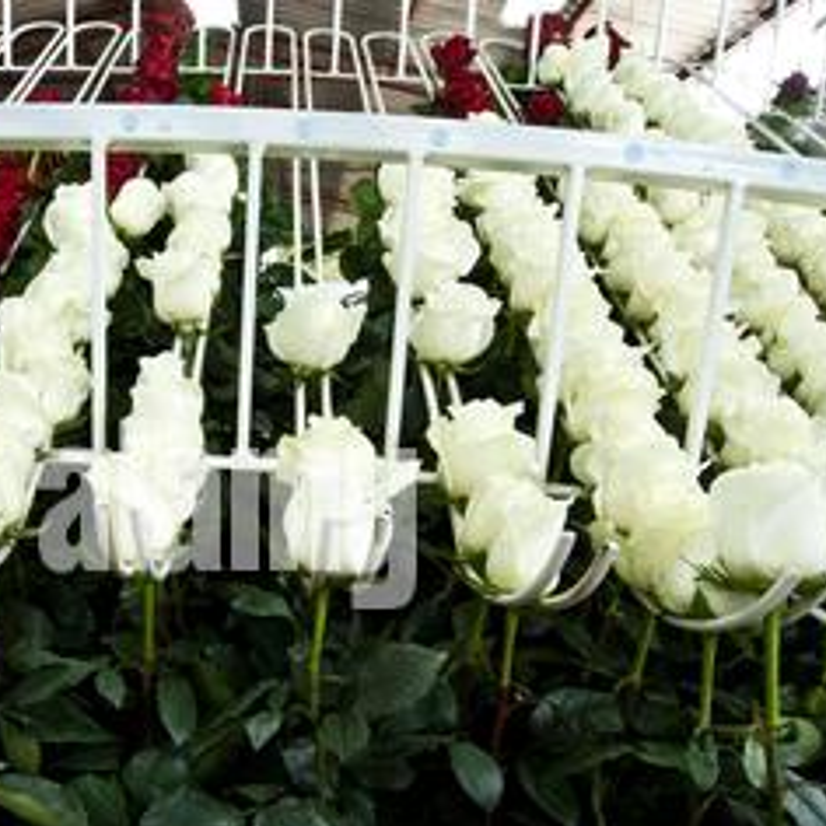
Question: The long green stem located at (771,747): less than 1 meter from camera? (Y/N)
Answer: Y

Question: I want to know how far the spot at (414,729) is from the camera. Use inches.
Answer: 28.6 inches

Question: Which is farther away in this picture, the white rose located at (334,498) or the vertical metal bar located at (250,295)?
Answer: the vertical metal bar

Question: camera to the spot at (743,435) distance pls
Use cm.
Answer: 75.1 centimeters

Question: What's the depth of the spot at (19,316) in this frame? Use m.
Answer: 0.842 meters

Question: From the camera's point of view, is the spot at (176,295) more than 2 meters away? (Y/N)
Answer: N

